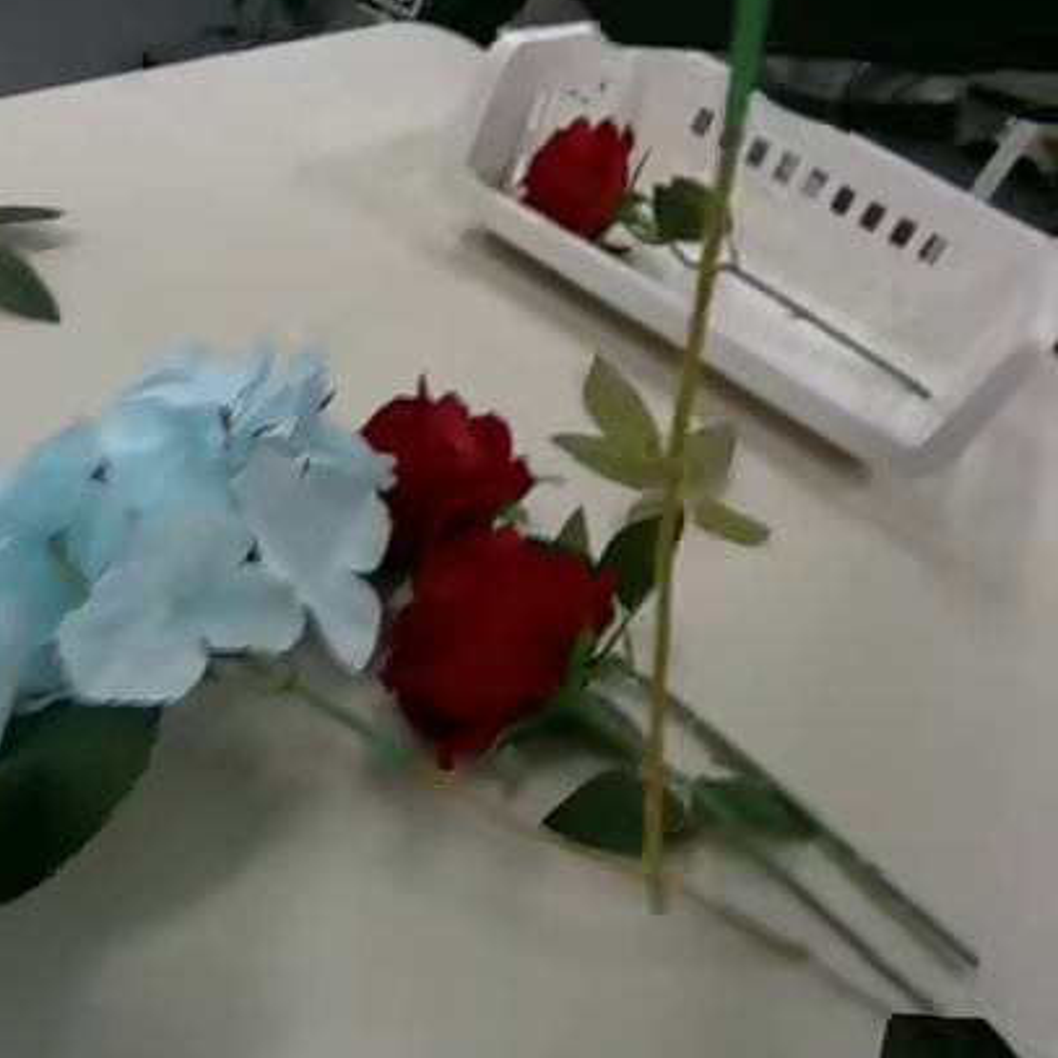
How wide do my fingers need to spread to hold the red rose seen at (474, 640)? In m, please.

roughly 0.081 meters

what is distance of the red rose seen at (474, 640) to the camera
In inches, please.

13.2 inches, roughly.

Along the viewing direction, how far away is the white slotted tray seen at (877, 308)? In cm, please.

About 77.1 centimeters from the camera.

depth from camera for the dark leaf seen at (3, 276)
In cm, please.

That's 47.5 centimeters.

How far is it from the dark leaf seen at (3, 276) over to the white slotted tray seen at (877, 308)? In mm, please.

Close to 618 millimeters.

